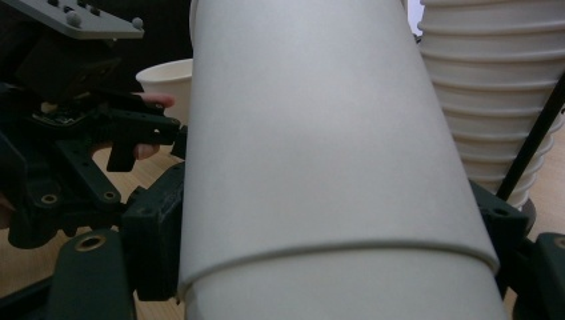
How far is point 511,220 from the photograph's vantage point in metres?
0.07

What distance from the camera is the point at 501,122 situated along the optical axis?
16.0 cm

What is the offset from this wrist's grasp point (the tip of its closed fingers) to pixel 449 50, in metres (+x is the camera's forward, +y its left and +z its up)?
(0.049, -0.086, 0.068)

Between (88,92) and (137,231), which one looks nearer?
(137,231)

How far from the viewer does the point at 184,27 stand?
1.13 meters

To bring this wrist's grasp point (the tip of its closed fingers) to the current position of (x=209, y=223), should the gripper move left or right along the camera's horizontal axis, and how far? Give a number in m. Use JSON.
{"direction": "left", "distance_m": 0.022}

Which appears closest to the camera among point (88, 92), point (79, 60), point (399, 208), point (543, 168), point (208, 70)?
point (399, 208)

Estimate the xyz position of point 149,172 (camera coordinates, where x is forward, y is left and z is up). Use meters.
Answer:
(0.340, 0.155, -0.015)

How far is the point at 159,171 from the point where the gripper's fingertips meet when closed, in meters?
0.27

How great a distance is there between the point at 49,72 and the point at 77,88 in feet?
0.05

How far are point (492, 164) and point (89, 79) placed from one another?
0.23 metres

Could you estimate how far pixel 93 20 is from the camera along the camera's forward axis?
0.469ft

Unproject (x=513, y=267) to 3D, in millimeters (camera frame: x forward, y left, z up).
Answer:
(67, -54, -25)

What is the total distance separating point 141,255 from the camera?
2.46 inches

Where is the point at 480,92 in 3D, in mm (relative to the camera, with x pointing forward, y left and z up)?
(158, -109, 37)

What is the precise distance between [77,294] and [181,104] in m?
0.26

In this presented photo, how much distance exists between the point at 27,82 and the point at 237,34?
5.16 inches

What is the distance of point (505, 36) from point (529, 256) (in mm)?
126

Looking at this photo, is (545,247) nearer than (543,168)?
Yes

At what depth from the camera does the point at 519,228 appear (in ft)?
0.21

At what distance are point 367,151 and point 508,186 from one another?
177 millimetres

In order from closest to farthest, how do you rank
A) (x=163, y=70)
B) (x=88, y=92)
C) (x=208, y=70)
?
(x=208, y=70), (x=88, y=92), (x=163, y=70)

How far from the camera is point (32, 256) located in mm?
241

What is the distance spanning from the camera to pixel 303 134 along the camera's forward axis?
0.167ft

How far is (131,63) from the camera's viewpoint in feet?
3.52

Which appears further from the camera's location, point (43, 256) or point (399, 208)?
point (43, 256)

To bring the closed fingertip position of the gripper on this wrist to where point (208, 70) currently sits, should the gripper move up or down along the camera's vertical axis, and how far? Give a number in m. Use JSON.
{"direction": "up", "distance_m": 0.027}
